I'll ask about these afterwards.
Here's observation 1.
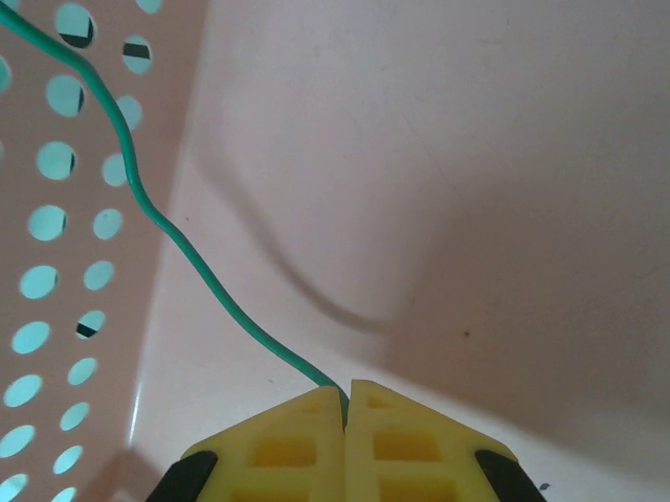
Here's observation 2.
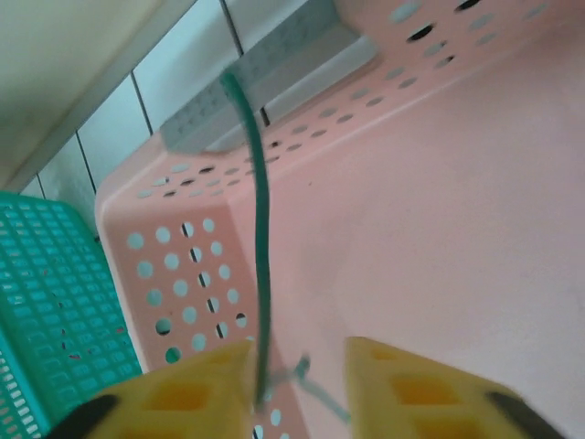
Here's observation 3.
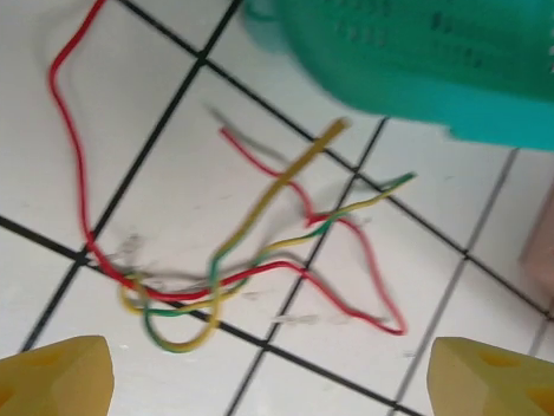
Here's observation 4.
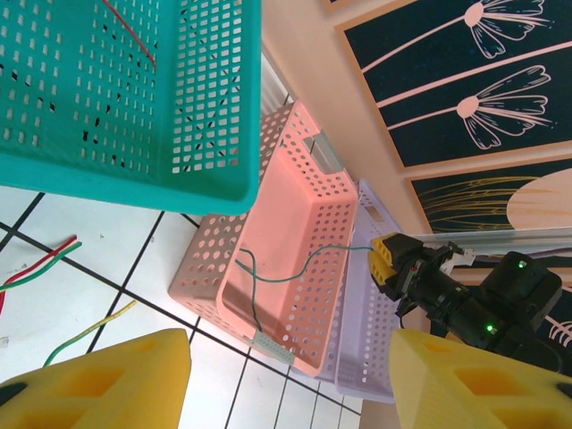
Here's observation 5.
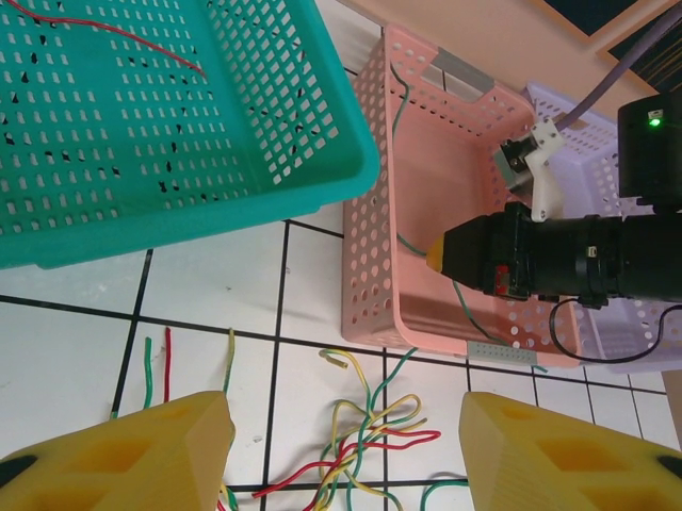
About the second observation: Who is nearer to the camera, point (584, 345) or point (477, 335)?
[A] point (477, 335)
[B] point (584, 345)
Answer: [B] point (584, 345)
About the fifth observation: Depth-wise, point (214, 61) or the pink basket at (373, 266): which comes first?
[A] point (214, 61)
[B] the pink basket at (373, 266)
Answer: [B] the pink basket at (373, 266)
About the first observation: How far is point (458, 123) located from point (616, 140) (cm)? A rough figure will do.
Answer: 3 centimeters
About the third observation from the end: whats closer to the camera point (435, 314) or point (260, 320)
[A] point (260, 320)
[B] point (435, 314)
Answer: [A] point (260, 320)
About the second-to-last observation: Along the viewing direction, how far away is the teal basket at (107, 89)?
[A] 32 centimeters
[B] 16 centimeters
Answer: [A] 32 centimeters
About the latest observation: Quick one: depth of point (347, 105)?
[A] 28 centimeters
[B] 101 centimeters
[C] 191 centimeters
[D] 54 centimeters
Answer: [A] 28 centimeters
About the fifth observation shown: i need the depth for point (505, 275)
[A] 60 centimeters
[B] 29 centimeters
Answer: [B] 29 centimeters
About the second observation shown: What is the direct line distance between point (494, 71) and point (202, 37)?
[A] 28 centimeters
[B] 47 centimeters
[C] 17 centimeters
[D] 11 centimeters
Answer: [C] 17 centimeters
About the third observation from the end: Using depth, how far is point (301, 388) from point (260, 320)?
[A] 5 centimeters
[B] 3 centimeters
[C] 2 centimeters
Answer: [A] 5 centimeters
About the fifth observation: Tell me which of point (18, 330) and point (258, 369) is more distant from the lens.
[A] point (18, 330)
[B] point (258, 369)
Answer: [B] point (258, 369)
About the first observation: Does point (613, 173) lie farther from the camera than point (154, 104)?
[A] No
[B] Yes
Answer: [A] No
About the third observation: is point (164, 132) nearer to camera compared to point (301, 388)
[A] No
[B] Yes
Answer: [B] Yes
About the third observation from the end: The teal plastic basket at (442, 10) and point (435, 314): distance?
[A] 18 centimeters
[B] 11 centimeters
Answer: [A] 18 centimeters
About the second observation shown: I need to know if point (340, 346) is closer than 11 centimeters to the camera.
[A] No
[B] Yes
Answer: [A] No
